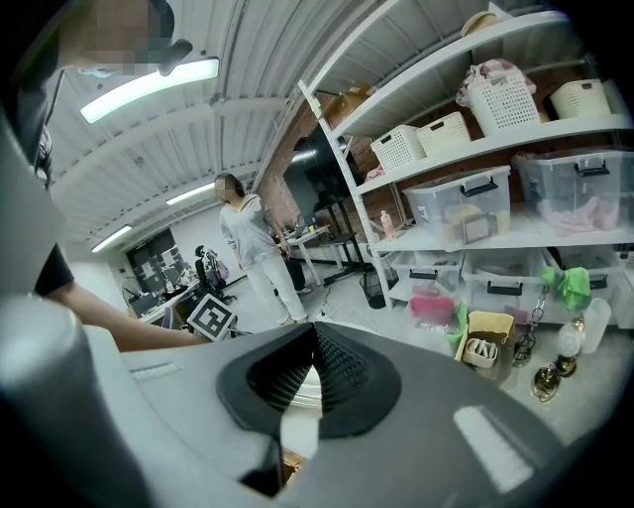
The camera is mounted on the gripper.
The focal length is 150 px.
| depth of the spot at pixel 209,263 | 2.73 metres |
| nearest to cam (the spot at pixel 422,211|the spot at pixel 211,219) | the spot at pixel 422,211 |
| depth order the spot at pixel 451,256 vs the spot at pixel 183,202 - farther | the spot at pixel 183,202 |
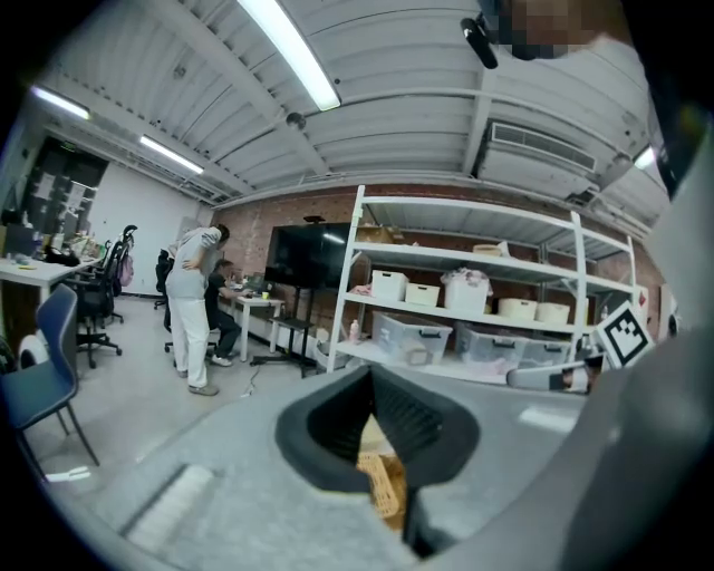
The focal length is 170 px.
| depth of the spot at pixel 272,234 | 1.89 metres |
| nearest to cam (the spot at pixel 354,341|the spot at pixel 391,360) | the spot at pixel 391,360 |
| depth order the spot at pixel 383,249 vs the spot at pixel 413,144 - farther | the spot at pixel 413,144 |
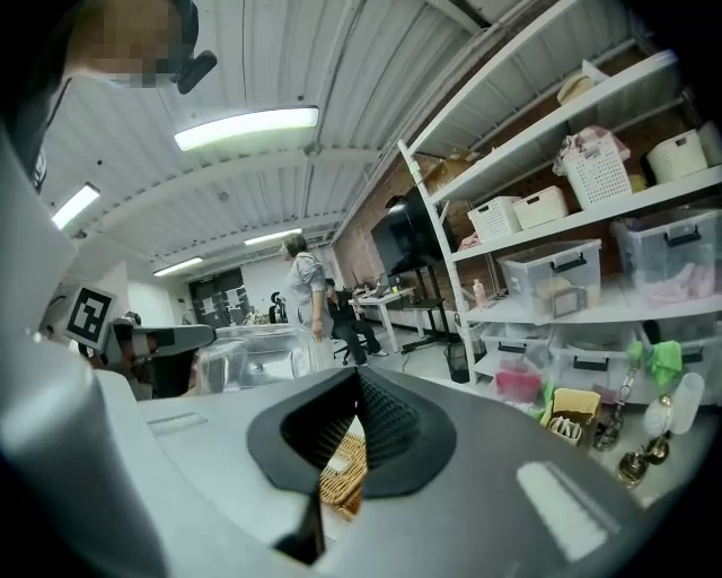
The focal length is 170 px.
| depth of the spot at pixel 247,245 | 3.86 metres |
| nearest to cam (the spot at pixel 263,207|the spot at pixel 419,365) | the spot at pixel 419,365 |
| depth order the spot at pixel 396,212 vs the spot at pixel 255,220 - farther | the spot at pixel 255,220 |
